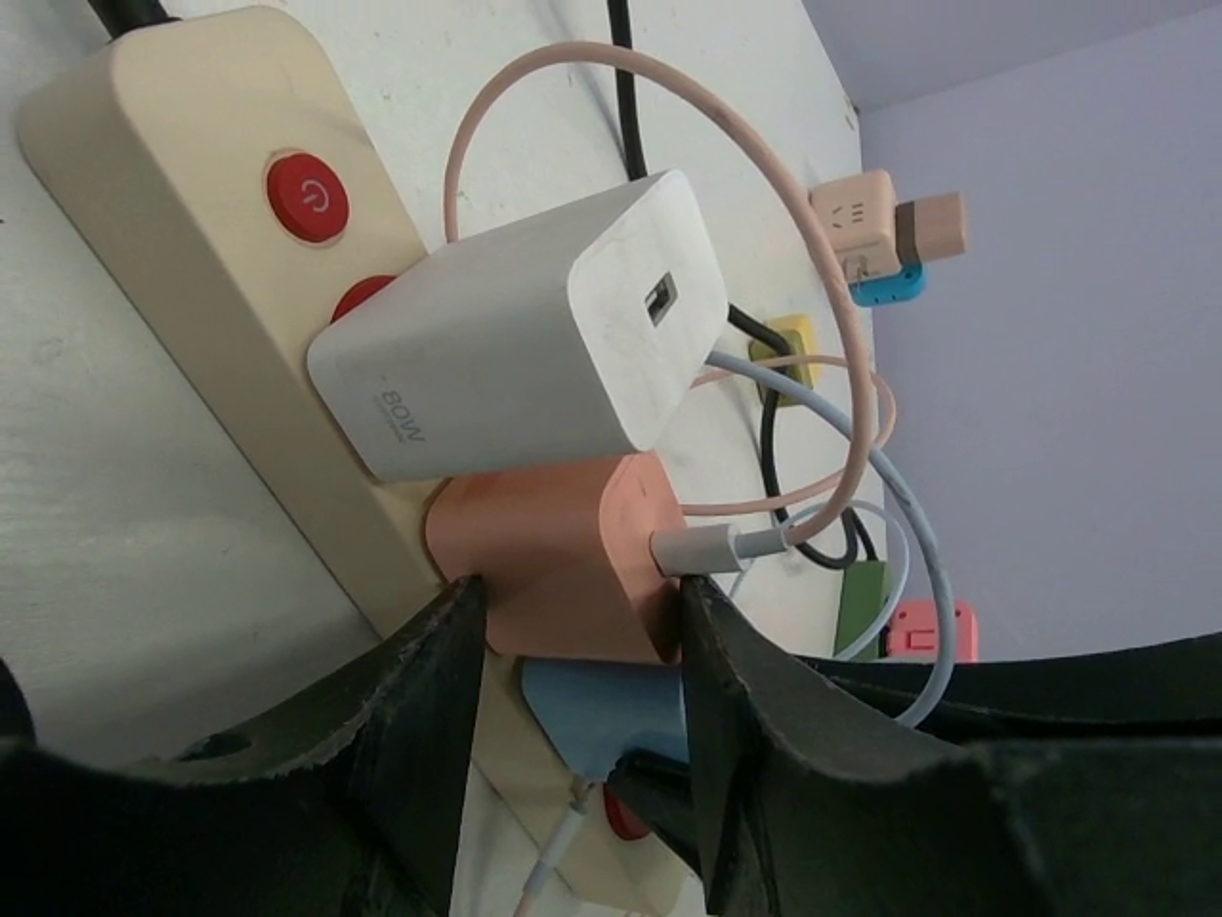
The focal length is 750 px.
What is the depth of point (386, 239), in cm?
14.7
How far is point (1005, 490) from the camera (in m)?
0.702
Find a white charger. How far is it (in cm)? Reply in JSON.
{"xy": [545, 342], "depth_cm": 10.1}
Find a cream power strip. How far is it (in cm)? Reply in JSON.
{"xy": [205, 151], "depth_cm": 11.6}
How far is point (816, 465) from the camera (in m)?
0.508
